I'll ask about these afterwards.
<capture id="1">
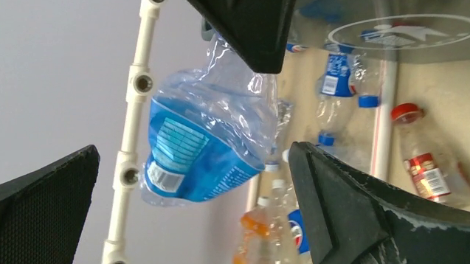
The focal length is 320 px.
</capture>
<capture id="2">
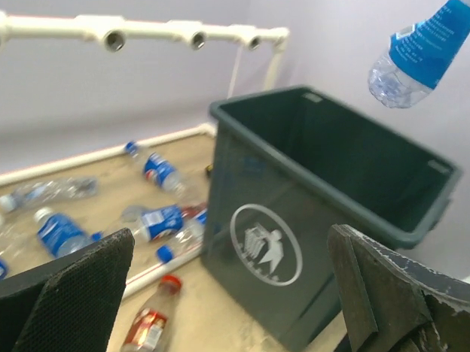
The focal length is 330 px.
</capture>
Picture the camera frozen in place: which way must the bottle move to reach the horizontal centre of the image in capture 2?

right

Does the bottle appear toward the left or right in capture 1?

right

